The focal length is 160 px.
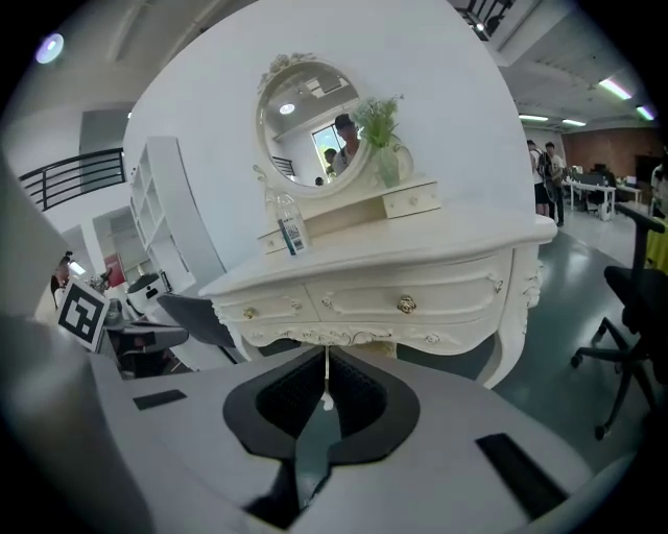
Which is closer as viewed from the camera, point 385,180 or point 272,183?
point 385,180

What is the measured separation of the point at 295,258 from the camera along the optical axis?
36.5 centimetres

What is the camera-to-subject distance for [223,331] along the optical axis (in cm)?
59.7

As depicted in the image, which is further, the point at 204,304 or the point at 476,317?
the point at 204,304

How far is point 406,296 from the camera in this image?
243 mm

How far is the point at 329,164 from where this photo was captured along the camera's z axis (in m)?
0.57

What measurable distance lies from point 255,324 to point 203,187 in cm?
99.4

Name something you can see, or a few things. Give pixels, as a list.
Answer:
- stool (388, 349)

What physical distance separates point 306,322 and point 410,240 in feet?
0.95

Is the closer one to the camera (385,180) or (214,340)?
(385,180)

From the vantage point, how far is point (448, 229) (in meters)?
0.23

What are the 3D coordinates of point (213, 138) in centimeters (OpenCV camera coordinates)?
(-68.5, -72.4, 62.5)

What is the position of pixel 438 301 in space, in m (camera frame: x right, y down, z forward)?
(0.167, 0.058, 0.223)

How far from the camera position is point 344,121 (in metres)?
0.48

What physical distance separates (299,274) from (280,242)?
376mm

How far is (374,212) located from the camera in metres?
0.51

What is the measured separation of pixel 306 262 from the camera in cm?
30.3

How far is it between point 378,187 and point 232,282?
0.53 m
